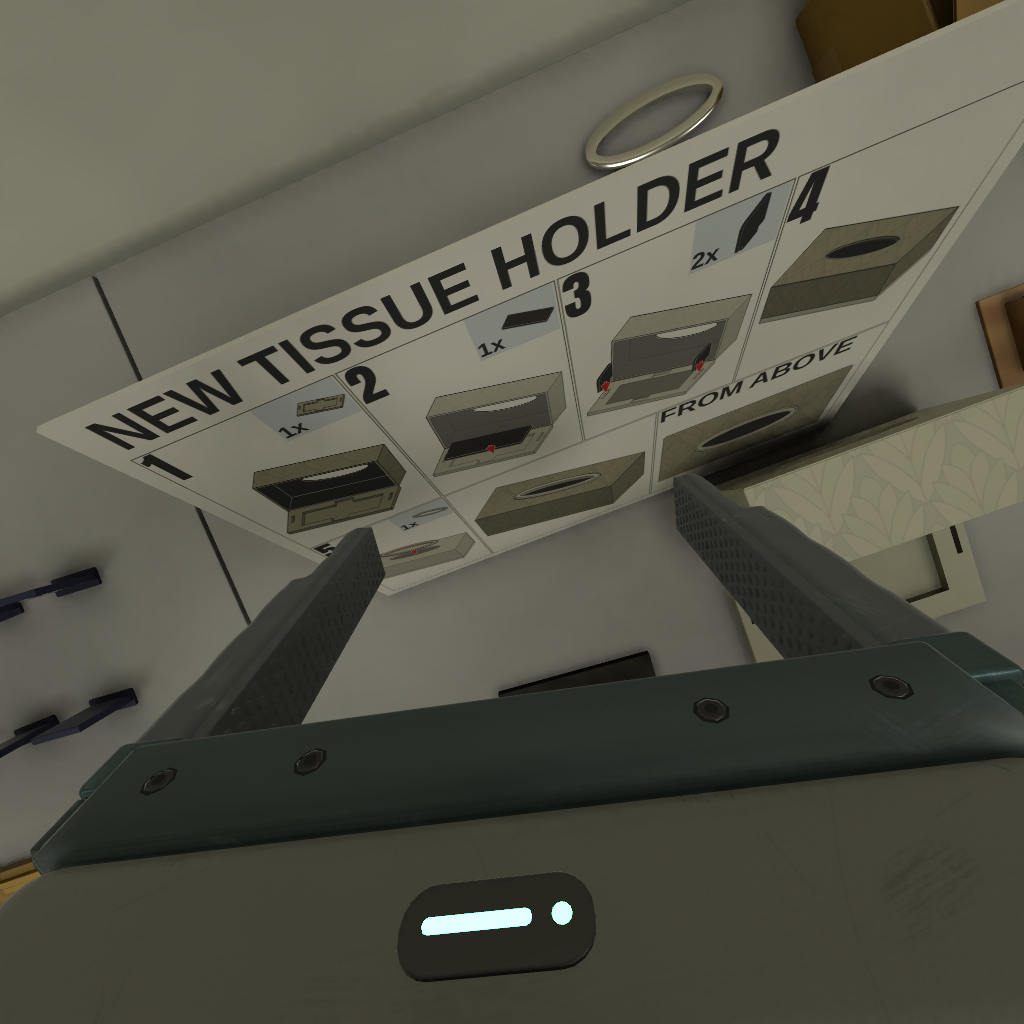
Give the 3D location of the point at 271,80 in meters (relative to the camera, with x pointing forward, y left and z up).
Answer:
(0.348, 0.174, 0.312)

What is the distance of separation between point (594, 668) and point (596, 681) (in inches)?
0.50

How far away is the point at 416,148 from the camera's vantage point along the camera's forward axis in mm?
417

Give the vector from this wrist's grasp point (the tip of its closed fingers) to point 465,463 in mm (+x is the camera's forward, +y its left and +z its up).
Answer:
(88, 34, 37)

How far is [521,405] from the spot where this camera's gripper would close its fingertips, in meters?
0.085

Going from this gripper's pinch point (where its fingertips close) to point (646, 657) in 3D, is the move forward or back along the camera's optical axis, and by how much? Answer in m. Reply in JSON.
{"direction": "forward", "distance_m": 0.242}

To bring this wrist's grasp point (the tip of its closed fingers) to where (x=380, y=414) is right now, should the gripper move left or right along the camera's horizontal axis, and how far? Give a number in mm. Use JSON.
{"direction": "left", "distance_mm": 69}

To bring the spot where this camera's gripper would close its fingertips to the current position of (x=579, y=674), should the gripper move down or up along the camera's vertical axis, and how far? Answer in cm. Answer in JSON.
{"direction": "down", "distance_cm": 14.7}

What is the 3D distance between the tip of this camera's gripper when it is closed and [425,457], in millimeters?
97

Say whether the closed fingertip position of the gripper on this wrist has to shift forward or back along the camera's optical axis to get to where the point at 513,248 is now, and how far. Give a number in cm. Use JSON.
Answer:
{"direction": "back", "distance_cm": 3.0}

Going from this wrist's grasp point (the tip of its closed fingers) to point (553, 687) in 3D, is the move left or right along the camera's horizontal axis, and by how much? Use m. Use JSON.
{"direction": "right", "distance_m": 0.034}

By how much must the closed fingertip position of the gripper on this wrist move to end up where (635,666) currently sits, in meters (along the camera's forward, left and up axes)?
(0.243, -0.111, -0.138)

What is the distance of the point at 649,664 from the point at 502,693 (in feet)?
0.465

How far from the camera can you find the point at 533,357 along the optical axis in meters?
0.232

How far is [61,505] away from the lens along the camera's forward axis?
18.44 inches

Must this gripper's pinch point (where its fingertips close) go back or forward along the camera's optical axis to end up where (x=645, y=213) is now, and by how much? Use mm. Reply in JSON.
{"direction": "back", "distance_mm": 26}

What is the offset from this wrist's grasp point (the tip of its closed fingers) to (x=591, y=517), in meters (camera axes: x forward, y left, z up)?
(0.229, -0.067, 0.002)

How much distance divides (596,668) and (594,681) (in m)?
0.013

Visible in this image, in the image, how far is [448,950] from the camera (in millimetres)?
44

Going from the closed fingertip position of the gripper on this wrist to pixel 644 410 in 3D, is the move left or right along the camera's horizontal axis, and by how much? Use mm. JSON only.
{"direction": "right", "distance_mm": 79}
